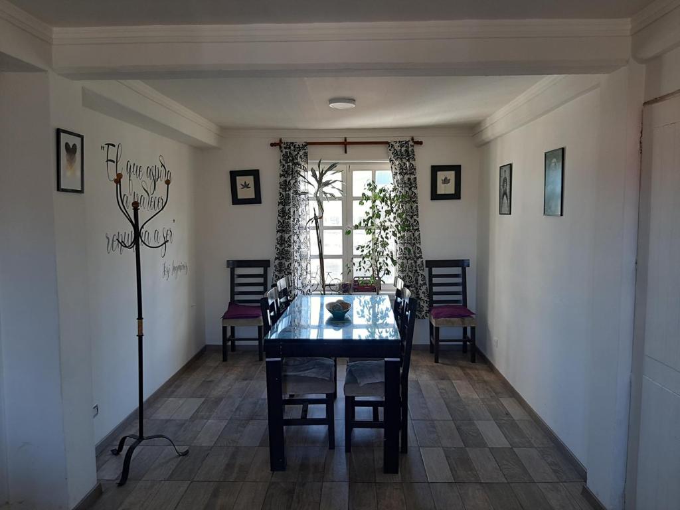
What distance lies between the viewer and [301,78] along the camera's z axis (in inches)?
122

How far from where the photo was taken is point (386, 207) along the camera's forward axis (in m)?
5.19

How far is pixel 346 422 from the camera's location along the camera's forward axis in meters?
3.05

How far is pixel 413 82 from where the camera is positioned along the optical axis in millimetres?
3180

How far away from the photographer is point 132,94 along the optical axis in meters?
3.10

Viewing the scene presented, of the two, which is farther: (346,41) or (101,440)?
(101,440)

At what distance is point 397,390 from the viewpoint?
2.87m

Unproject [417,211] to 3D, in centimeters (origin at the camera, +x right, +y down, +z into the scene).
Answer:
(84, -47, 516)

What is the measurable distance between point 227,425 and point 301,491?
1027 mm

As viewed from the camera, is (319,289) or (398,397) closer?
(398,397)

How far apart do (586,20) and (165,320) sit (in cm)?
377

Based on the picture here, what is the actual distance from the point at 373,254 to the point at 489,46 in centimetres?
317

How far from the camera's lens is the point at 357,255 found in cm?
541

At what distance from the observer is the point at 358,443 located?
3.22 metres

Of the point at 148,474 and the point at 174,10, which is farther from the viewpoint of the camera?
the point at 148,474

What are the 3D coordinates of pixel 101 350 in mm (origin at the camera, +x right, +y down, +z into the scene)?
(-1581, 631, 3160)

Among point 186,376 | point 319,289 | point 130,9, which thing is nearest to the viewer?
point 130,9

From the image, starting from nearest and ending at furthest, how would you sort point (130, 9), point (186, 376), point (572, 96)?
point (130, 9) < point (572, 96) < point (186, 376)

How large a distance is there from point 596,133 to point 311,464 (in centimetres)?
257

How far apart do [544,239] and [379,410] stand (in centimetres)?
178

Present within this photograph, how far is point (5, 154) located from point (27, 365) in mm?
1016

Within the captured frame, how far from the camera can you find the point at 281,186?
5133 millimetres

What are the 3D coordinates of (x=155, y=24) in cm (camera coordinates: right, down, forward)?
(-85, -106, 220)
